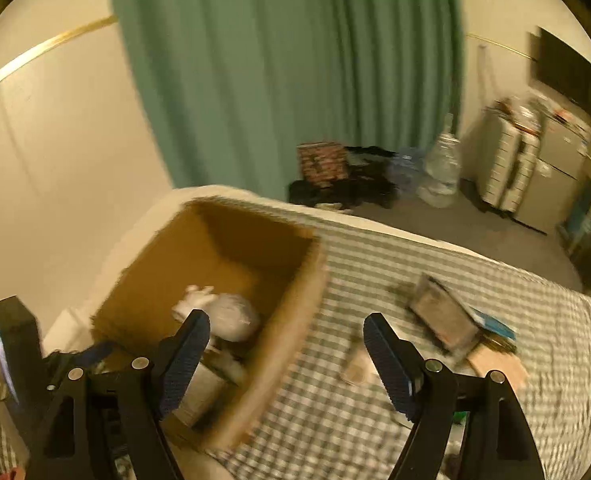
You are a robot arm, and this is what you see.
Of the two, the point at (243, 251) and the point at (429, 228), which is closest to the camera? the point at (243, 251)
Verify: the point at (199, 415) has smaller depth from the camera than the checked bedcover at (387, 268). yes
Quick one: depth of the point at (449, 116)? about 136 cm
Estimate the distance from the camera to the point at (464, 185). about 148 cm
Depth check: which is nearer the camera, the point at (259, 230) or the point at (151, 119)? the point at (259, 230)
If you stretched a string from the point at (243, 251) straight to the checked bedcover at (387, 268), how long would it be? about 24 cm
